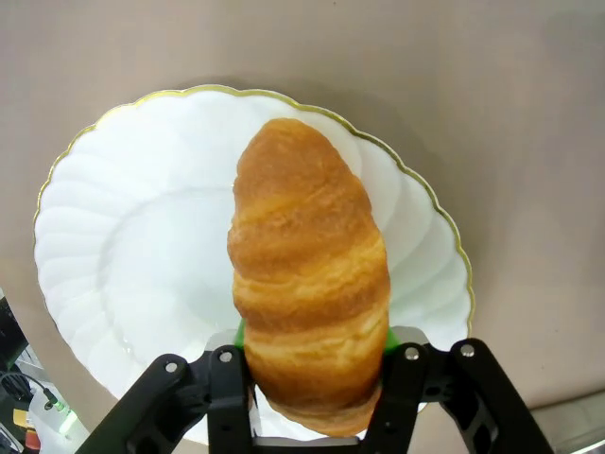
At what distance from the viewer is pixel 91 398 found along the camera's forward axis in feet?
0.720

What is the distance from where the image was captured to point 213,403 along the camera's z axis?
8.6 centimetres

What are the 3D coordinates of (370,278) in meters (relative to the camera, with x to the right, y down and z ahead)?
(0.019, 0.013, 0.097)

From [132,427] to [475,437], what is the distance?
0.099 metres

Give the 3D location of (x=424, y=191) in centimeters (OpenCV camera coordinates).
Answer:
(4.2, -1.5, 11.3)

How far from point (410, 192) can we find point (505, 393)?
0.072 m

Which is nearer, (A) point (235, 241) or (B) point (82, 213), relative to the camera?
(A) point (235, 241)

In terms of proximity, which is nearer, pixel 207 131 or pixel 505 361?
pixel 207 131

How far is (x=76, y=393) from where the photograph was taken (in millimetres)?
221

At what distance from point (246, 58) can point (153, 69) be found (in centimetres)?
3.7

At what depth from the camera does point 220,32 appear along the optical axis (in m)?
0.106

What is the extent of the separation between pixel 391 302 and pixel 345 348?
51 millimetres

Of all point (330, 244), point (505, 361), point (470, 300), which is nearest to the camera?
point (330, 244)

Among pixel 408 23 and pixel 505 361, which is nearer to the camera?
pixel 408 23

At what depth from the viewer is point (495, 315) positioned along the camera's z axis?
5.88 inches

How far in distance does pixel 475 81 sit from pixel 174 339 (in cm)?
18.3

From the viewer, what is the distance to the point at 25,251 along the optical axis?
159mm

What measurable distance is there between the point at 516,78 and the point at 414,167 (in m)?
0.056

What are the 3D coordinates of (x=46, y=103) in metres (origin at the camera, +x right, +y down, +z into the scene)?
(-0.120, -0.061, 0.120)

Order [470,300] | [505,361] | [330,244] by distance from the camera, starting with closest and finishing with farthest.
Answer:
[330,244] < [470,300] < [505,361]

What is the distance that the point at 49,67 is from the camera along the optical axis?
11.2cm

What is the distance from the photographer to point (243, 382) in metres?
0.094

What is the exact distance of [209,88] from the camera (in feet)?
0.336
